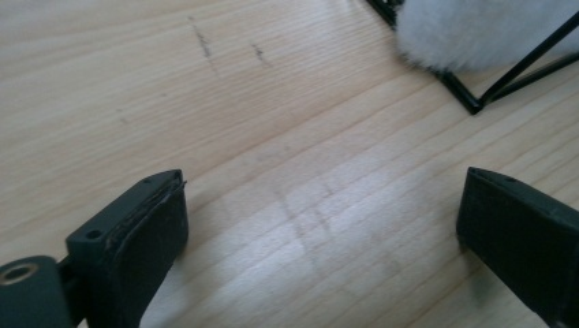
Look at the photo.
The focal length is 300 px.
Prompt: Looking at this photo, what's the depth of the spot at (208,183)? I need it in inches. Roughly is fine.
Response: 4

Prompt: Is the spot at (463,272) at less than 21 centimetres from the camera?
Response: Yes

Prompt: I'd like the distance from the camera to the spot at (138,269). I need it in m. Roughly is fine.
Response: 0.06

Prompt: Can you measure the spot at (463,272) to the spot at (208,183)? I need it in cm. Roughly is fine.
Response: 9

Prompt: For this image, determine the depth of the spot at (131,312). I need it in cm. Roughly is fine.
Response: 6

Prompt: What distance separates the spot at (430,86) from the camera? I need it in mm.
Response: 124

